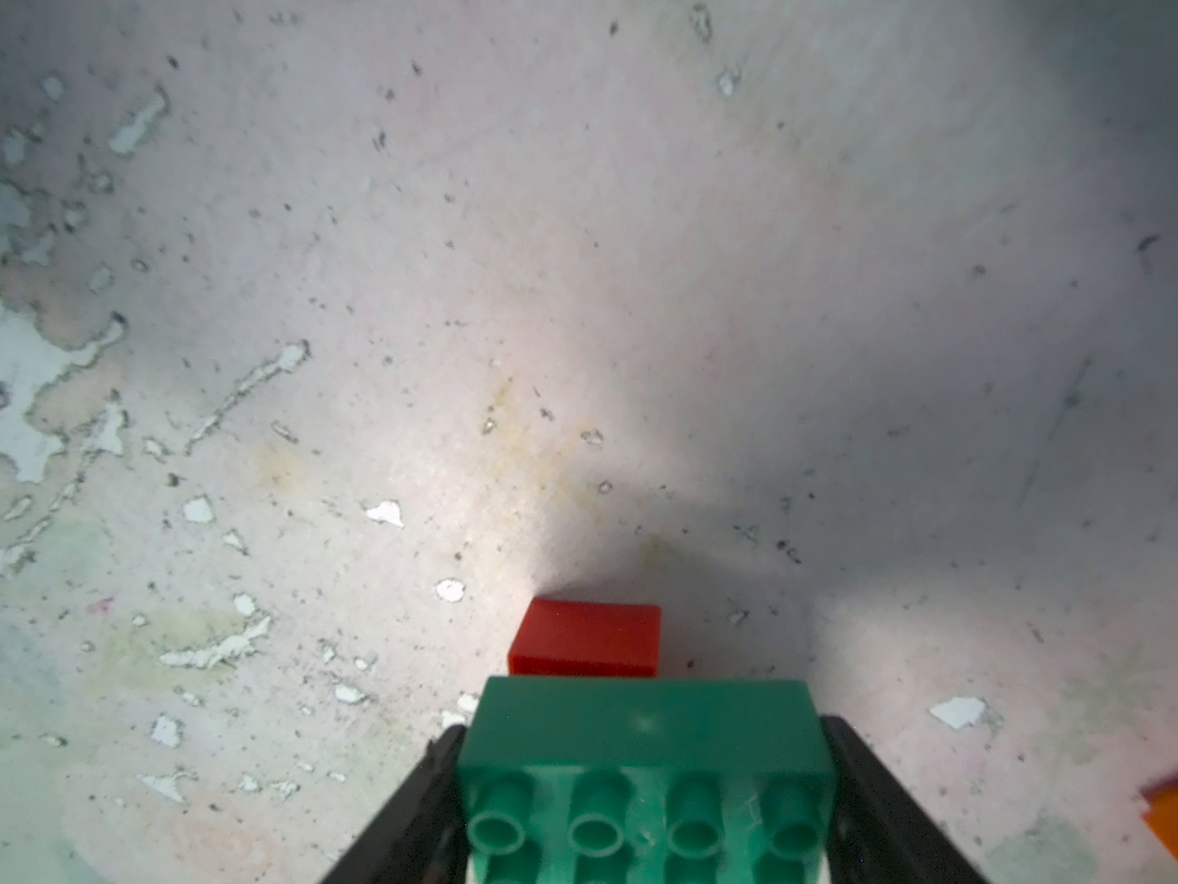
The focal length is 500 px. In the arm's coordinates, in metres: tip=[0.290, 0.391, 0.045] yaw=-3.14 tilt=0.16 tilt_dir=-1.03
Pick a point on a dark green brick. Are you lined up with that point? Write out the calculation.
Dark green brick: pixel (637, 720)
Going straight down, the gripper lands at: (635, 738)
Error right in the picture ≈ 0.001 m
Error up in the picture ≈ 0.012 m
Picture right, in the arm's axes = (cos(yaw), sin(yaw)) = (cos(-3.14), sin(-3.14)) = (-1.000, -0.002)
Picture up, in the arm's axes = (-sin(yaw), cos(yaw)) = (0.002, -1.000)
Move = error right × picture right + error up × picture up = 0.001 × (-1.000, -0.002) + 0.012 × (0.002, -1.000) = (-0.001, -0.012) m
New position = tip + move = (0.290, 0.391) + (-0.001, -0.012) = (0.289, 0.379) m
Distance to move = √((-0.001)² + (-0.012)²) = 0.012 m
Lined up (within 0.02 m)? 0.012 < 0.02, so yes
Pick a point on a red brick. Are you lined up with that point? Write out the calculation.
Red brick: pixel (585, 639)
Going straight down, the gripper lands at: (635, 738)
Error right in the picture ≈ -0.012 m
Error up in the picture ≈ 0.007 m
Picture right, in the arm's axes = (cos(yaw), sin(yaw)) = (cos(-3.14), sin(-3.14)) = (-1.000, -0.002)
Picture up, in the arm's axes = (-sin(yaw), cos(yaw)) = (0.002, -1.000)
Move = error right × picture right + error up × picture up = -0.012 × (-1.000, -0.002) + 0.007 × (0.002, -1.000) = (0.012, -0.007) m
New position = tip + move = (0.290, 0.391) + (0.012, -0.007) = (0.302, 0.384) m
Distance to move = √(0.012² + (-0.007)²) = 0.014 m
Lined up (within 0.02 m)? 0.014 < 0.02, so yes
